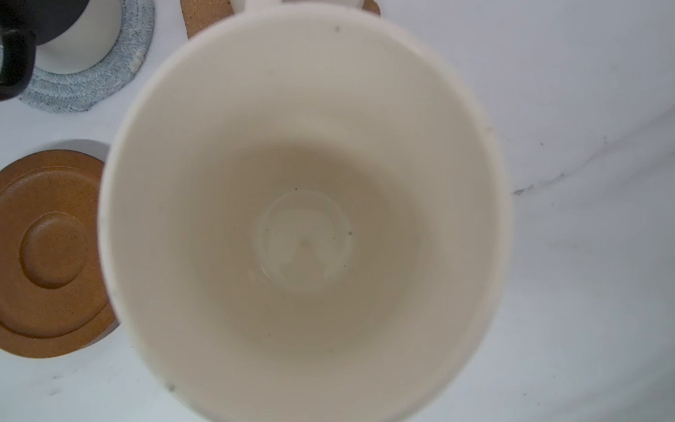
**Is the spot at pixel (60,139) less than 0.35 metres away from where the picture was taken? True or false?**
True

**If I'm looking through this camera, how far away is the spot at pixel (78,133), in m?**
~0.18 metres

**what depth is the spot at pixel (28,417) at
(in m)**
~0.15 metres

